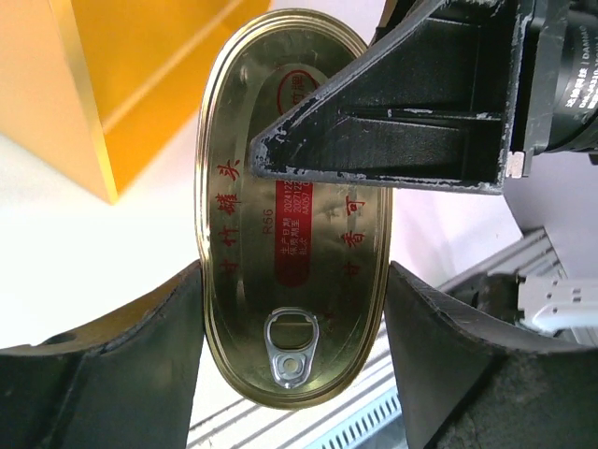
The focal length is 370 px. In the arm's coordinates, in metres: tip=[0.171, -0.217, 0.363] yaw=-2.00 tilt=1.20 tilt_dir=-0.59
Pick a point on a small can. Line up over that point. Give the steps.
Small can: at (293, 252)
Where the gripper would land: (296, 270)
Offset right in the image ≈ -0.005 m
Offset up in the image ≈ 0.006 m
Image right, in the arm's axes = (cos(yaw), sin(yaw)) = (cos(-2.00), sin(-2.00)) = (-0.416, -0.909)
Image up, in the arm's axes = (-sin(yaw), cos(yaw)) = (0.909, -0.416)
Move = offset right * image right + offset up * image up = -0.005 * (-0.416, -0.909) + 0.006 * (0.909, -0.416) = (0.008, 0.002) m
New position = tip + move = (0.171, -0.217) + (0.008, 0.002) = (0.179, -0.215) m
Length of the move = sqrt(0.008^2 + 0.002^2) = 0.008 m
Lined up to begin with (within 0.02 m)? 0.008 < 0.02, so yes
